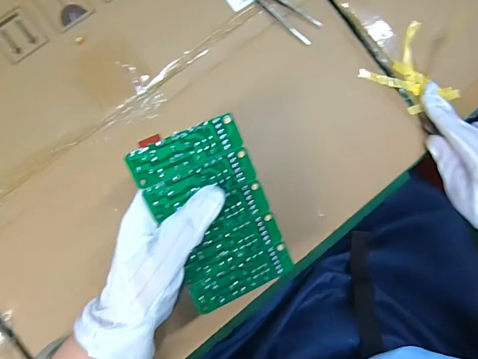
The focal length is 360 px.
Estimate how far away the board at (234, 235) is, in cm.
25.7
